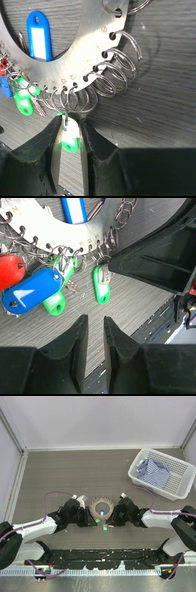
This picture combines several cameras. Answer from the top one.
depth from camera for point <69, 23>
Use a full sentence.
Answer:
From the lens, point <69, 23> is about 11.3 centimeters away.
Say the depth of point <45, 60>. Use a full sentence.
Answer:
The camera's distance to point <45, 60> comes out to 13.4 centimeters.
distance from camera to the green tag at <70, 142>? Use a full sentence.
Answer:
From the look of it, the green tag at <70, 142> is 16.8 centimeters from the camera.
How far does point <10, 16> sit from the green tag at <70, 142>? Use a full sentence.
Answer:
Between the green tag at <70, 142> and point <10, 16>, the distance is 12.5 centimeters.
